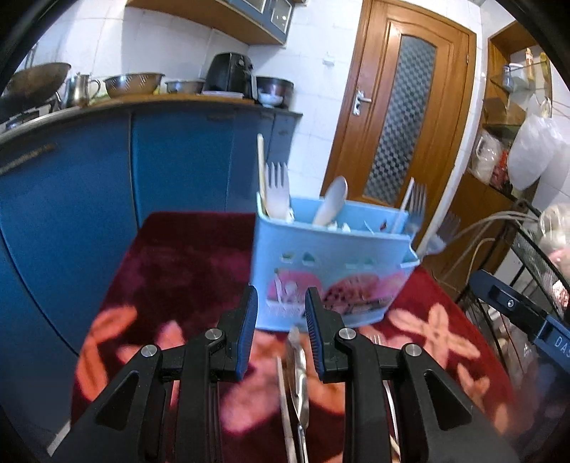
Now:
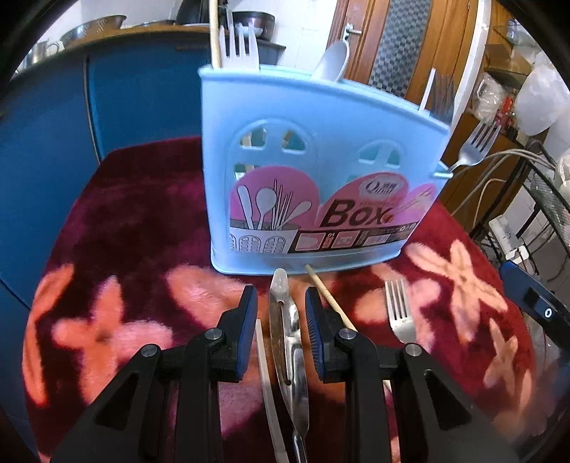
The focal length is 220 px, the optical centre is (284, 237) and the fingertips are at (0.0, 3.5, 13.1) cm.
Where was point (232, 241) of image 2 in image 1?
[267, 309]
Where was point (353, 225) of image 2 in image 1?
[343, 301]
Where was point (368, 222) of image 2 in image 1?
[354, 298]
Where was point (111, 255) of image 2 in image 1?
[168, 305]
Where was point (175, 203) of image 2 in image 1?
[217, 272]
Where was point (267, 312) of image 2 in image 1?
[285, 353]
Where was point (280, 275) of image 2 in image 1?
[294, 330]
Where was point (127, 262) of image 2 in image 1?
[183, 312]
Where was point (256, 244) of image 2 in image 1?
[281, 312]
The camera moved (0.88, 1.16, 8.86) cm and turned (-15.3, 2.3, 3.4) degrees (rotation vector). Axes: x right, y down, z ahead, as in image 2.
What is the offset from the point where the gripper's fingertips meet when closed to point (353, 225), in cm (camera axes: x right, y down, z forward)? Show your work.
Match in image 1: (343, 301)
Lens distortion: too large to triangulate
Depth by eye ~ 14.5 cm
Right of the camera ~ 4.7 cm
Down from the camera ~ -0.8 cm
From the fingertips = (right, down, depth) - fingertips = (4.7, -0.8, 14.5) - (0.0, 3.5, 13.1) = (4.7, -4.3, 1.4) cm
Is that point where the fingertips would close? no
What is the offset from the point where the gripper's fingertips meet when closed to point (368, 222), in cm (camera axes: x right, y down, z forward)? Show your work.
Match in image 1: (354, 298)
Lens distortion: small
Without the rotation = (354, 298) rotated by (15.3, -2.3, -3.4) degrees = (344, 234)
Disparity in x = 344 - 368 = -24 px
Pixels from centre = 344 - 284 = 60 px
Depth = (focal length * move right - pixels from centre * move ahead) / disparity = (220 * 0.88 - 60 * 8.86) / (-24) = (193.6 - 531.6) / (-24) = -338 / (-24) = 14.1 cm
Right of the camera ~ 5.7 cm
Down from the camera ~ -1.1 cm
From the fingertips = (right, down, depth) - fingertips = (5.7, -1.1, 14.1) - (0.0, 3.5, 13.1) = (5.7, -4.6, 1.0) cm
Is that point where the fingertips would close? no
